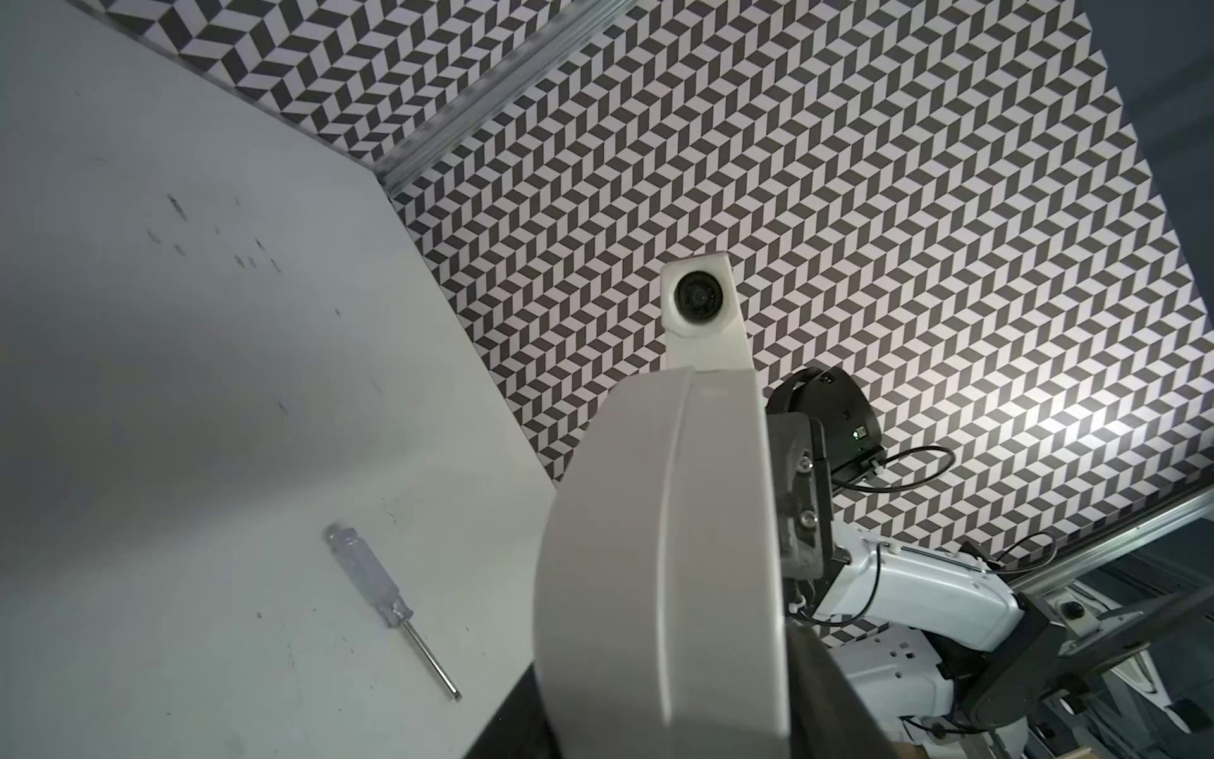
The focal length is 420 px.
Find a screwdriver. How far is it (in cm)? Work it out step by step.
Pixel: (351, 549)
Opposite edges: (333, 525), (458, 700)
Apparent size = sqrt((458 - 333)^2 + (700 - 525)^2) = 215 px
Physical size: about 15.9 cm
Distance from the camera = focal length * physical size / apparent size = 420 * 15.9 / 215 = 31.1 cm
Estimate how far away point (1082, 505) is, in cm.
65.6
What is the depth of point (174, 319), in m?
0.277
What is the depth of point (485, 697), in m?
0.358
